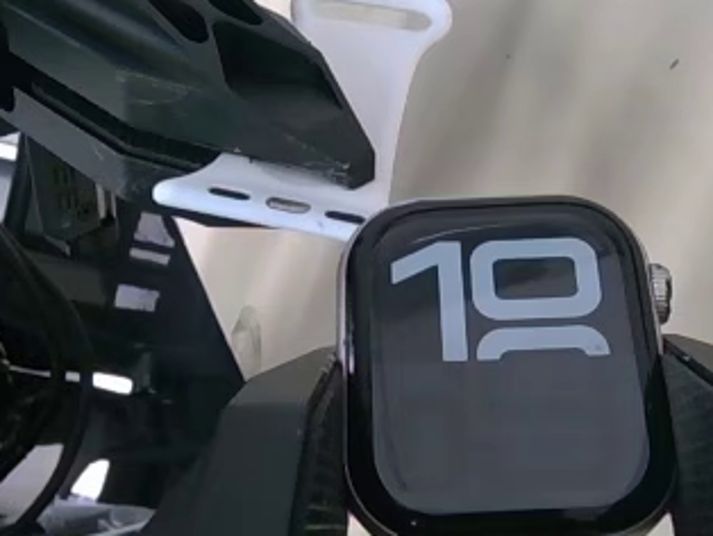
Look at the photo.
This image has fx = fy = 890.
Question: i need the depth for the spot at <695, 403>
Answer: From the look of it, the spot at <695, 403> is 8.6 cm from the camera.

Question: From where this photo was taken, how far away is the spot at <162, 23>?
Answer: From where the picture was taken, the spot at <162, 23> is about 11.6 cm away.

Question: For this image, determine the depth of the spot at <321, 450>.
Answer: The estimated depth of the spot at <321, 450> from the camera is 8.0 cm.

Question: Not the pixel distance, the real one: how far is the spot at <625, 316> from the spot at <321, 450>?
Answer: The distance from the spot at <625, 316> to the spot at <321, 450> is 3.9 cm.

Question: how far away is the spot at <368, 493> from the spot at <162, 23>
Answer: The spot at <162, 23> and the spot at <368, 493> sit about 6.5 cm from each other.

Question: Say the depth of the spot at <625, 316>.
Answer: The spot at <625, 316> is at a depth of 9.8 cm.

